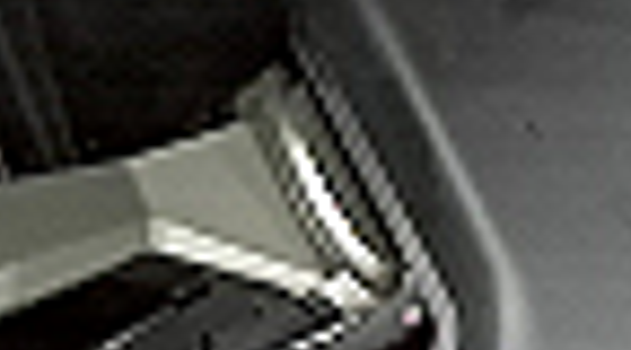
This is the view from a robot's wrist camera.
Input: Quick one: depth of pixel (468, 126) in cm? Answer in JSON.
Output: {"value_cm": 39.5}
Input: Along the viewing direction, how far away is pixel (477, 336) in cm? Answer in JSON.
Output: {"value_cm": 38.2}
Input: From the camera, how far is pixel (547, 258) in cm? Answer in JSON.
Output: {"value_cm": 38.1}
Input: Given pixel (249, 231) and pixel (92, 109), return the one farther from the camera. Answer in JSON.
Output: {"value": "pixel (92, 109)"}
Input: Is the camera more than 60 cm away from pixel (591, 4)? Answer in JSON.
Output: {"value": false}
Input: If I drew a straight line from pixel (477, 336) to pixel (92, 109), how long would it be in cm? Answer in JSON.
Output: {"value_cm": 28.5}
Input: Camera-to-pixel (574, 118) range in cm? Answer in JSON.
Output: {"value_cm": 38.0}
